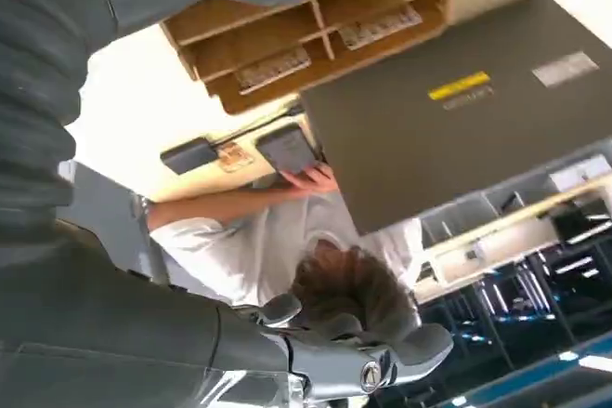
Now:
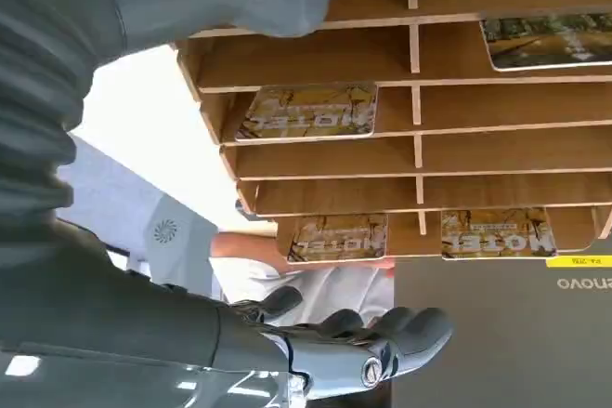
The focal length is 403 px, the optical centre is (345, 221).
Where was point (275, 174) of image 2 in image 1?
[204, 27]
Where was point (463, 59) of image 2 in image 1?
out of view
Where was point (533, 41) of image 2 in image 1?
out of view
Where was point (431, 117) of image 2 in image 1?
out of view
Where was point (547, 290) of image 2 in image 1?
[438, 114]
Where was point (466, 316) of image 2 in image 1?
[387, 152]
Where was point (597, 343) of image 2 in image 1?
[483, 133]
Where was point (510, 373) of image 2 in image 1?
[432, 174]
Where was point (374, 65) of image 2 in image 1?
out of view
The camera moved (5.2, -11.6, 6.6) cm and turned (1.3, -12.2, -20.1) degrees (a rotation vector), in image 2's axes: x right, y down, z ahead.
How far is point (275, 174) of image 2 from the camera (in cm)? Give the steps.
In image 1: (204, 27)
Lens distortion: small
With the camera's turn undone = (204, 27) rotated by (-1.3, 12.2, 20.1) degrees = (363, 24)
Shift in y = 24 − 174 = -150 px
Pixels from centre = 24 − 221 = -197 px
Depth = (focal length × move down − pixels from centre × move ahead) / shift = (403 × (-11.6) − (-197) × 6.6) / (-150) = (-4674.8 − (-1300.2)) / (-150) = -3374.6 / (-150) = 22.5 cm
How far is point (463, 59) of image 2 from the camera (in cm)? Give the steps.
In image 1: out of view, so can't triangulate
Depth by eye ≈ 17.1 cm
